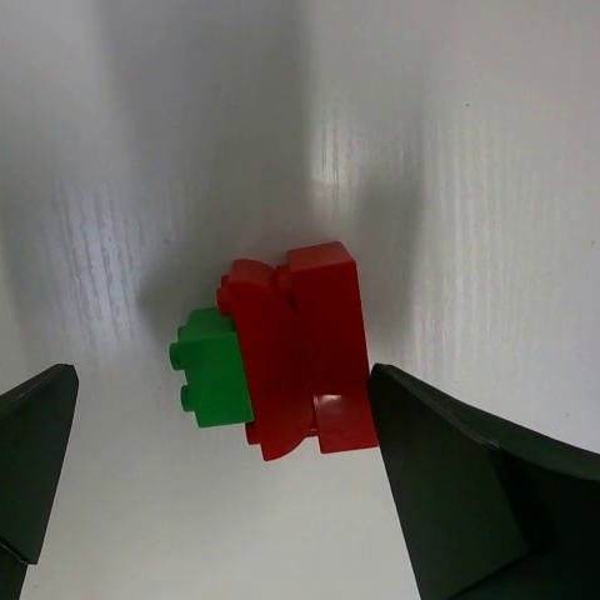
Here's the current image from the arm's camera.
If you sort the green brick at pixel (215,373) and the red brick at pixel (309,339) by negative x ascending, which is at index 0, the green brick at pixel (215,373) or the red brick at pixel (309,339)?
The red brick.

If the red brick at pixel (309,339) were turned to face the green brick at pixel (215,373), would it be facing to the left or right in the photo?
Left.

